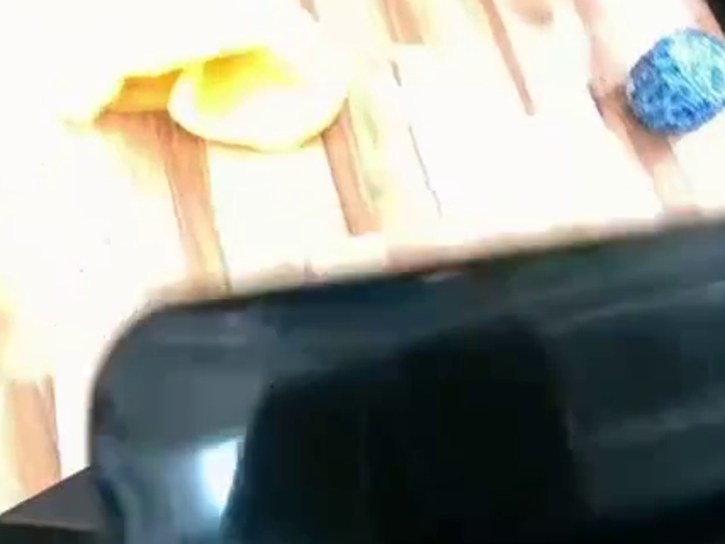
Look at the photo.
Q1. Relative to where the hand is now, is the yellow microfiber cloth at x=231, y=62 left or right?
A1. left

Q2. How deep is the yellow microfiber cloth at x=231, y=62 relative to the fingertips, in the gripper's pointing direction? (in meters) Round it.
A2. 0.25

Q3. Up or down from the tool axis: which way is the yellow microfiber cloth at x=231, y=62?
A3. up

